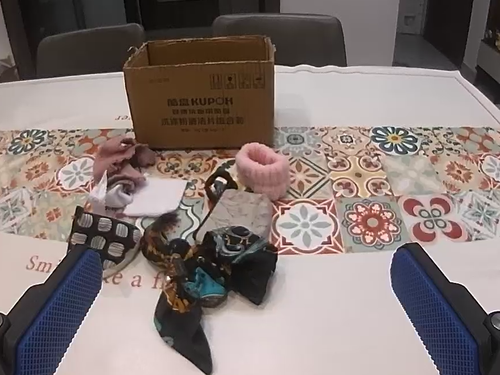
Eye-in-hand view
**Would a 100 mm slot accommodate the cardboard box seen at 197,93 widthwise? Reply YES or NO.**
NO

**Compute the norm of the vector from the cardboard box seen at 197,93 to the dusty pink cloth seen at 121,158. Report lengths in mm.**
154 mm

